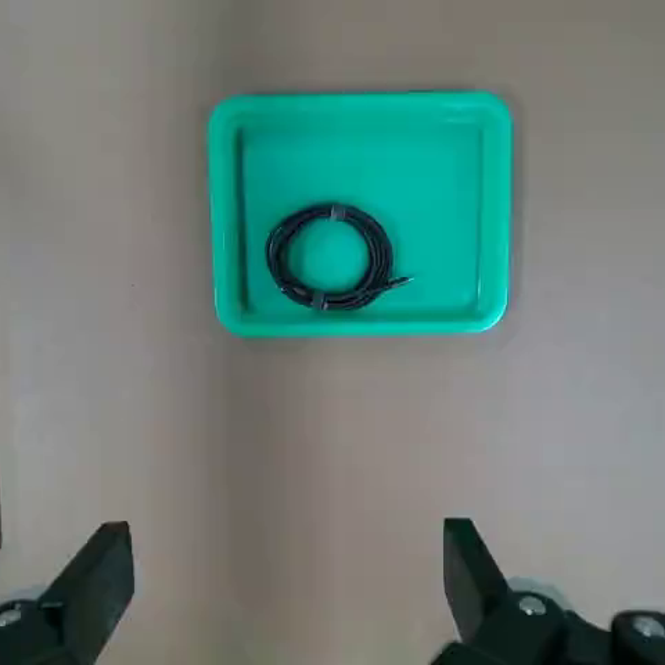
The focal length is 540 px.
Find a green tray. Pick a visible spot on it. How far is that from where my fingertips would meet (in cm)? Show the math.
Where the fingertips would meet: pixel (292, 522), depth ≈ 15.6 cm
Green tray: pixel (230, 209), depth ≈ 60.8 cm
Forward = object depth − fingertip depth = 60.8 − 15.6 = 45.2 cm
Right of the fingertips ≈ -9.5 cm
Down from the fingertips ≈ -19.6 cm
Straight-line distance = √(forward² + right² + down²) = √(45.2² + (-9.5)² + (-19.6)²) = 50.2 cm
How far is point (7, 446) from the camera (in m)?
0.668
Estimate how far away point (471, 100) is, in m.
0.584
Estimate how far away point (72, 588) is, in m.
0.108
